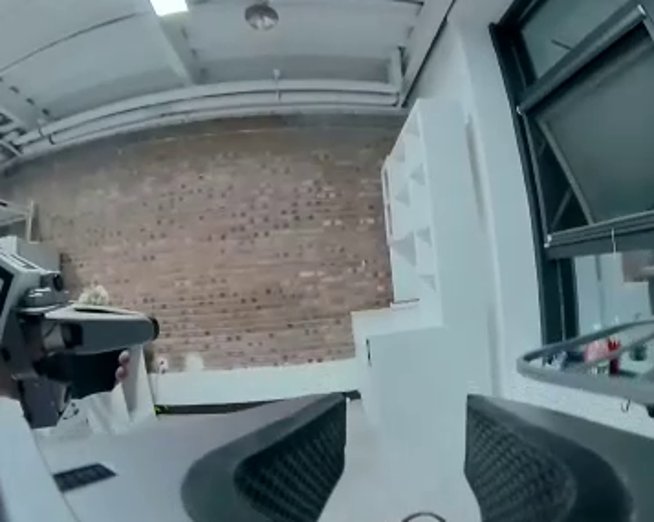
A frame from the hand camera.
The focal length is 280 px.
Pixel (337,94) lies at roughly 2.10 metres from the camera.
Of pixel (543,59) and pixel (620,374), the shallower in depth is pixel (620,374).
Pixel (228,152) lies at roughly 2.40 metres from the camera.
